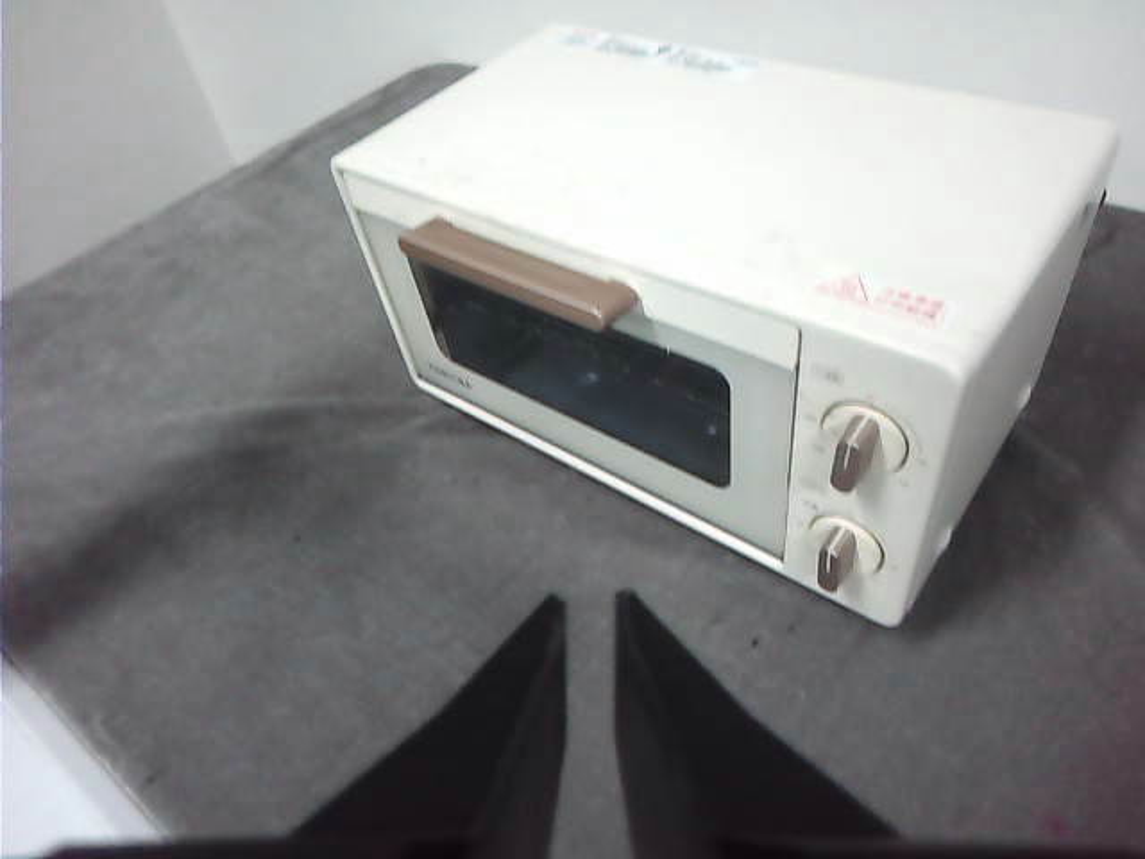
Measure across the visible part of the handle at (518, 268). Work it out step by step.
Physical size ≈ 2.3 cm
Edge pixels: (508, 297), (524, 253)
Apparent size = √((524 - 508)² + (297 - 253)²) = 47 px
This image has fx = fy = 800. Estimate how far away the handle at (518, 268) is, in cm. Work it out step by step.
Depth = focal length × physical size / apparent size = 800 × 2.3 / 47 = 39.1 cm
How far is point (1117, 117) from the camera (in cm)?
63.4
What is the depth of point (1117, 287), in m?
0.607
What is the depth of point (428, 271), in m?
0.514
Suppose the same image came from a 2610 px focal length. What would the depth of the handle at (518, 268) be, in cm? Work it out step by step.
Depth = focal length × physical size / apparent size = 2610 × 2.3 / 47 = 127.7 cm
